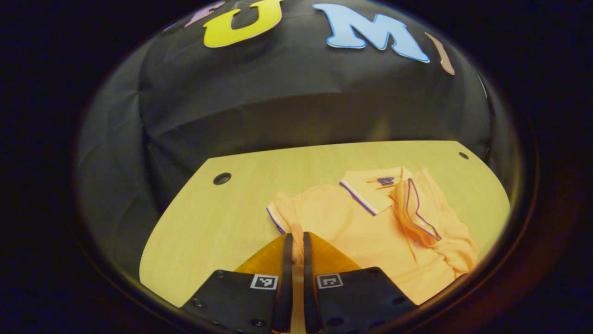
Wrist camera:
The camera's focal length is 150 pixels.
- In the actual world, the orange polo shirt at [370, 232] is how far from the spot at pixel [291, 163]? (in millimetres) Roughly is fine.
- Approx. 298 millimetres
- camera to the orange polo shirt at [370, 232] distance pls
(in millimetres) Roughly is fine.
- Approx. 192 millimetres
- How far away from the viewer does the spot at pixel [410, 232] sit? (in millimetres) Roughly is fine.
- Approx. 164 millimetres
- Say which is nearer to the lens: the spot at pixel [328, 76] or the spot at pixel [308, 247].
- The spot at pixel [308, 247]
